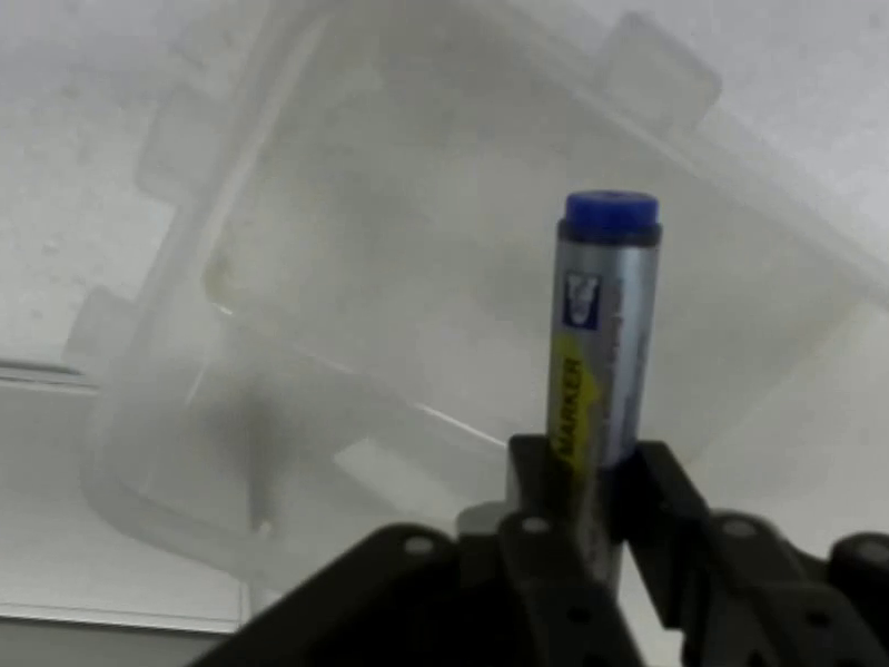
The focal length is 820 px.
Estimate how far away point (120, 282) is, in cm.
21.5
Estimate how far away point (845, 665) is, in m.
0.090
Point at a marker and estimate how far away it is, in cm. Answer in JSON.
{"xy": [606, 232], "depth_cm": 13.8}
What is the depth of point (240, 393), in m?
0.239
